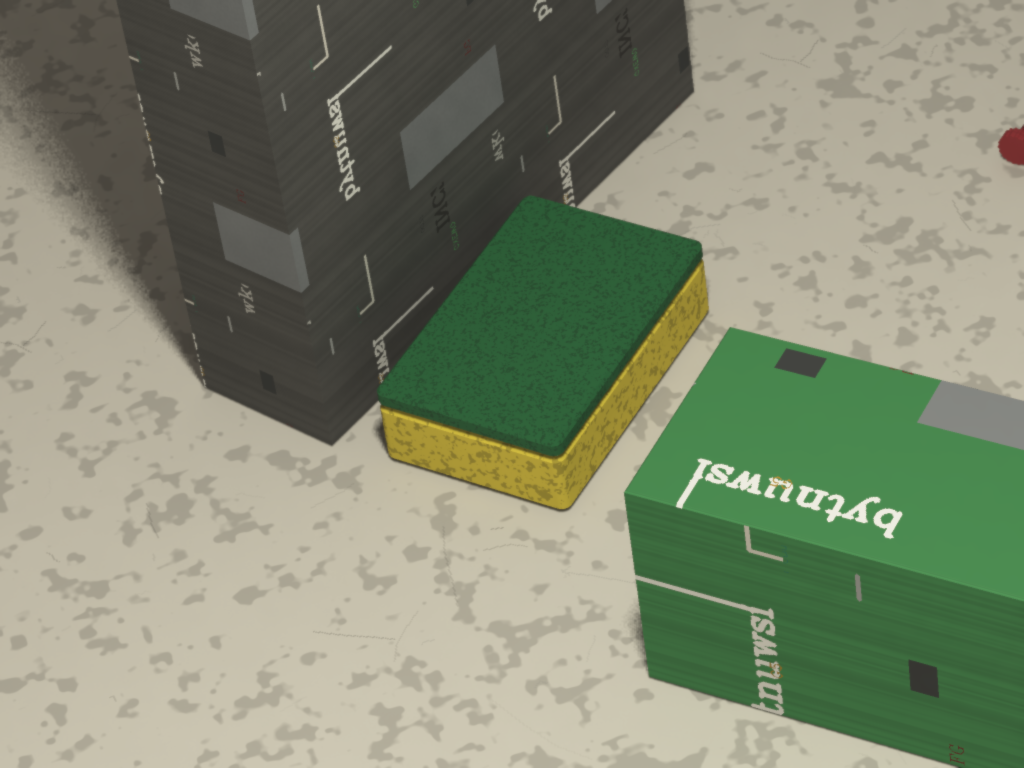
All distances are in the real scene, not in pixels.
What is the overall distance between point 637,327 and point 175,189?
0.481 ft

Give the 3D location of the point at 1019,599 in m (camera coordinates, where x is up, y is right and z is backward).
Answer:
(-0.057, 0.135, -1.116)

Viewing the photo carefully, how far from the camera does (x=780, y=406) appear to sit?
117.8cm

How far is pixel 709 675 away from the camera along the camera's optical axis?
120.0 cm

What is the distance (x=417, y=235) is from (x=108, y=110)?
181mm

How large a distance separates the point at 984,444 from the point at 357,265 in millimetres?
219

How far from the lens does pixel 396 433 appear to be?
4.202ft

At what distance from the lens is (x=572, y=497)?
1.266 meters

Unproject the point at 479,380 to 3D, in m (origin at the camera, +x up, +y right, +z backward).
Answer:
(0.001, -0.010, -1.270)

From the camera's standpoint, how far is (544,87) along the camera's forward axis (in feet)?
4.347

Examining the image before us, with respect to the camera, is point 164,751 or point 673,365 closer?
point 164,751

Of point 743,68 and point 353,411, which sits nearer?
point 353,411

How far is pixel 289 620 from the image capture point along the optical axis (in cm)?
124.8

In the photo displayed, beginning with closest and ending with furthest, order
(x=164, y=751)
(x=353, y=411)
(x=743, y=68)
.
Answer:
(x=164, y=751) < (x=353, y=411) < (x=743, y=68)

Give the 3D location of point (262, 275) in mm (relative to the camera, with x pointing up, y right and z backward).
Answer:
(33, -75, -1262)

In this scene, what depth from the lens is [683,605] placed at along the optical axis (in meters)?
1.184

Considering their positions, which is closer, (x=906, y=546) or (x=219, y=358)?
(x=906, y=546)

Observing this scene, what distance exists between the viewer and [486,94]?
1299mm

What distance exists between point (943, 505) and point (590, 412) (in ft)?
0.502

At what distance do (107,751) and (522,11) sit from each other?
0.265 metres

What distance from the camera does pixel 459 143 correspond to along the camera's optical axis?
1296 millimetres

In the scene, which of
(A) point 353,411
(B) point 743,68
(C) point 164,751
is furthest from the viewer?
(B) point 743,68

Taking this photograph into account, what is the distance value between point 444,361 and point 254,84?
0.123 metres
